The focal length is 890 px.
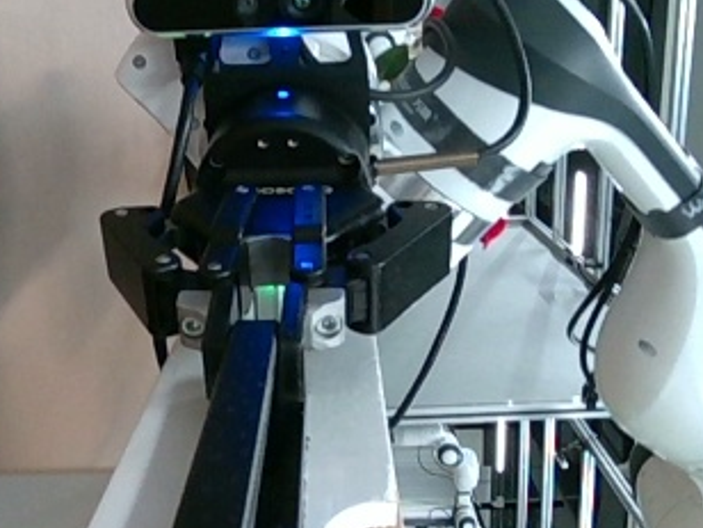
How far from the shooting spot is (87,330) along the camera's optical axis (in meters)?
0.648

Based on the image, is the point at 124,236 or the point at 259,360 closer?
the point at 259,360

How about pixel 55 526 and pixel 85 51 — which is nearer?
pixel 55 526

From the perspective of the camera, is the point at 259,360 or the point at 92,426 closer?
the point at 259,360

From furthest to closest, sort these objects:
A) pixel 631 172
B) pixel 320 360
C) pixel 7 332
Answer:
pixel 631 172 → pixel 7 332 → pixel 320 360

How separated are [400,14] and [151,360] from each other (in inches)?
24.82

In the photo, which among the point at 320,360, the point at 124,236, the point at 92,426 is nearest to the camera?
the point at 320,360

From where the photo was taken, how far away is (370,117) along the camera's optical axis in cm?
34.8

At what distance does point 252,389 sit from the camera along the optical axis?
20.3 cm

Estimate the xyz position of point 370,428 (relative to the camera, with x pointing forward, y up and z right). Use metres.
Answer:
(0.237, -0.044, 0.005)

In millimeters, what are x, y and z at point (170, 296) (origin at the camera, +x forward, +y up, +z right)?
(293, -11, -61)

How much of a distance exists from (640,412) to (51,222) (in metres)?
0.391

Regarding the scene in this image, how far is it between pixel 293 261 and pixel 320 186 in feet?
0.163

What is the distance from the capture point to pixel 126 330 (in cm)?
76.9

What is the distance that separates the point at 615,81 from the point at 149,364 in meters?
0.534

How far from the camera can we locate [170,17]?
308mm

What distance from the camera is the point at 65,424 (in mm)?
577

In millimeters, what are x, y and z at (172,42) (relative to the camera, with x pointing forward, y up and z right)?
(374, 93, -76)

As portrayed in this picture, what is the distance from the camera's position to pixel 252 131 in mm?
320

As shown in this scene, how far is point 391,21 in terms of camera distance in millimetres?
316

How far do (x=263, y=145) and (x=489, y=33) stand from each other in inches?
8.18

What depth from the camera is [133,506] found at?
198 millimetres

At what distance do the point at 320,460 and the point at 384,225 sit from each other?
12.2 cm
